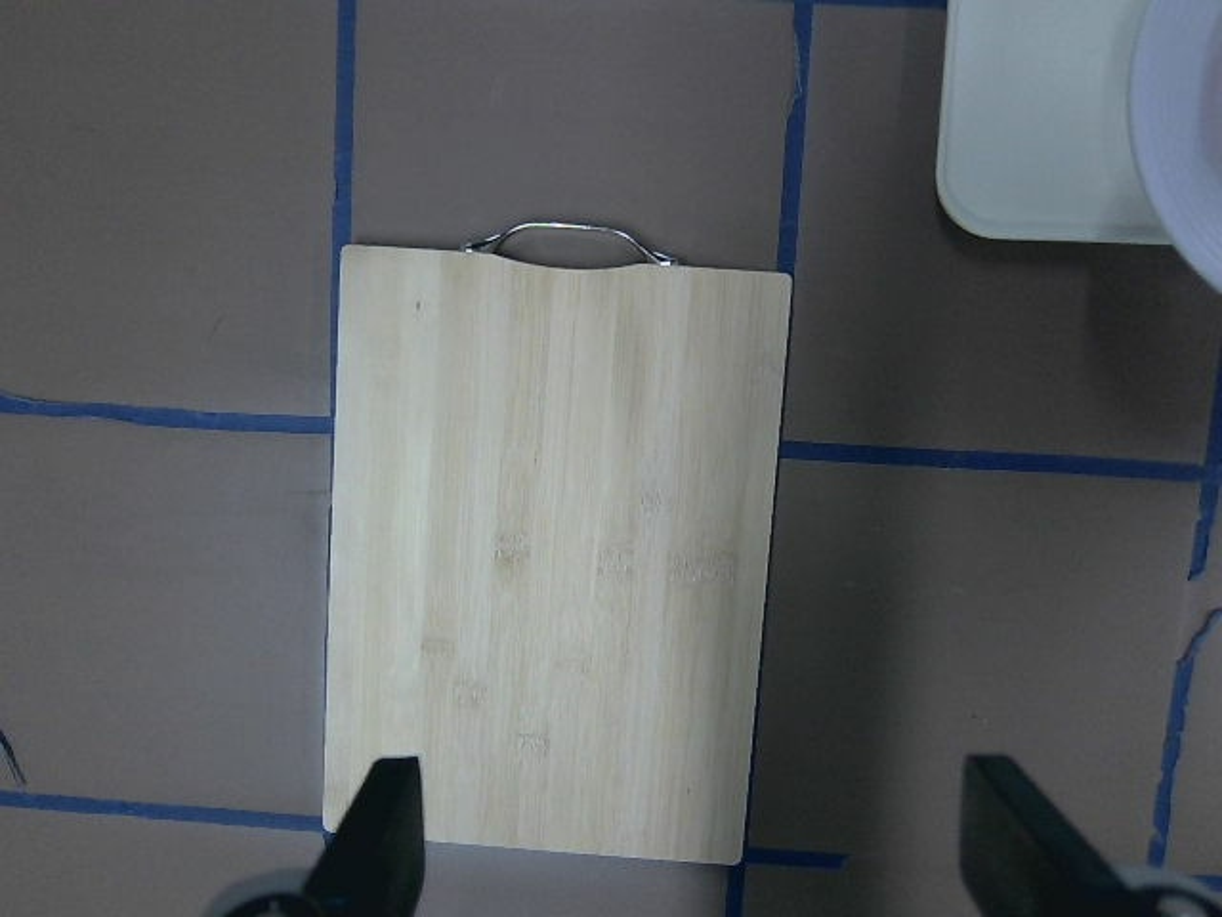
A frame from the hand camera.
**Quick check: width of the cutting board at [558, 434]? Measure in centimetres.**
24.2 cm or so.

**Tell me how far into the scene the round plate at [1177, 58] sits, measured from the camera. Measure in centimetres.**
Around 37.3 cm.

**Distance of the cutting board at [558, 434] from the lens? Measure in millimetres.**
Maybe 485 mm.

